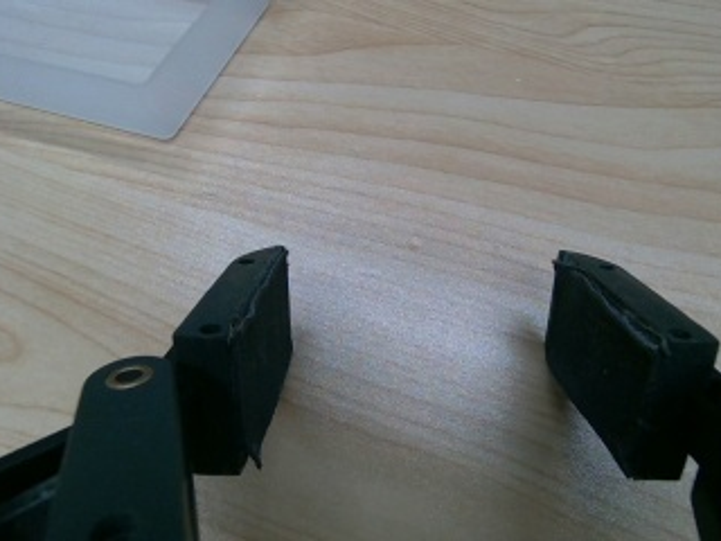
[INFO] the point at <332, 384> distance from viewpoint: 0.105 m
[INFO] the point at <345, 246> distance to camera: 0.121 m
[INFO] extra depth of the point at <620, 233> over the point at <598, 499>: 0.029 m
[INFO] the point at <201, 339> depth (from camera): 0.066 m
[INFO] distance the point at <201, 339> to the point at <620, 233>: 0.105 m
